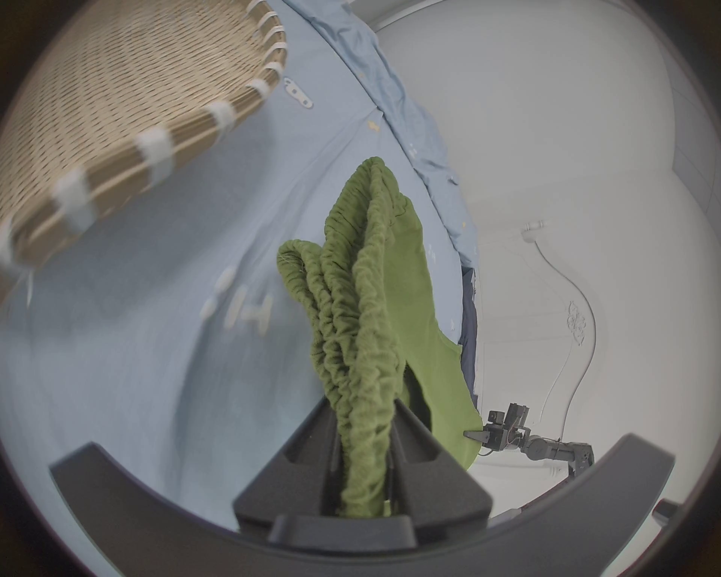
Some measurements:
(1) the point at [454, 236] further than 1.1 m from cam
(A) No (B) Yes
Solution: A
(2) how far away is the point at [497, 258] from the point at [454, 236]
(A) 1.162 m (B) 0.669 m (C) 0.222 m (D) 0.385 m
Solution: B
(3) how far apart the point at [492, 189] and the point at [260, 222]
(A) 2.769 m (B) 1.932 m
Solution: B
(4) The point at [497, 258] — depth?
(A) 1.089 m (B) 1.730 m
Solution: A
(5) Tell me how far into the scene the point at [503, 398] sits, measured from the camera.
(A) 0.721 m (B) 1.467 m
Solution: A
